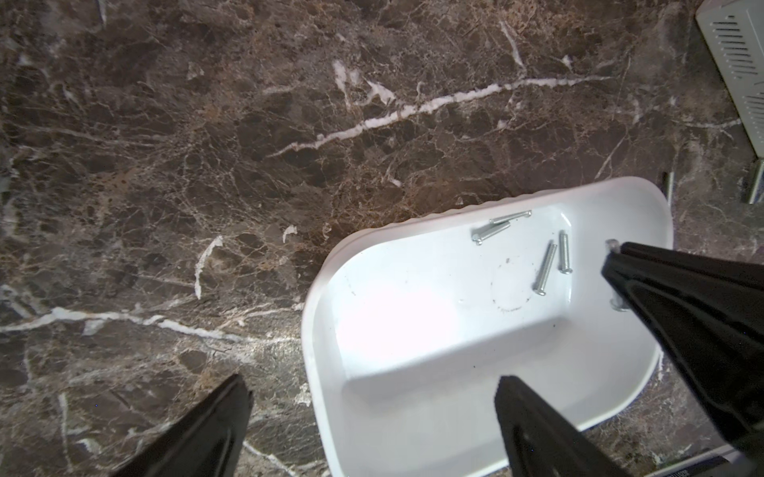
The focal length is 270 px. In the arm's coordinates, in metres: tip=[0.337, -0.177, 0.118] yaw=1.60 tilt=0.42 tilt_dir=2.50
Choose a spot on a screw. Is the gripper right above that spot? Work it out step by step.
Screw: pixel (539, 287)
Spot straight below the gripper: (335, 291)
Gap right in the picture ≈ 0.178 m
Gap up in the picture ≈ -0.011 m
Picture right, in the arm's axes = (cos(yaw), sin(yaw)) = (cos(1.60), sin(1.60)) = (-0.029, 1.000)
Picture up, in the arm's axes = (-sin(yaw), cos(yaw)) = (-1.000, -0.029)
Move = gap right × picture right + gap up × picture up = 0.178 × (-0.029, 1.000) + (-0.011) × (-1.000, -0.029) = (0.006, 0.178) m
Target = tip + move = (0.337, -0.177) + (0.006, 0.178) = (0.343, 0.001) m
Distance to move = √(0.006² + 0.178²) = 0.178 m
Lined up (within 0.02 m)? 0.178 ≥ 0.02, so no
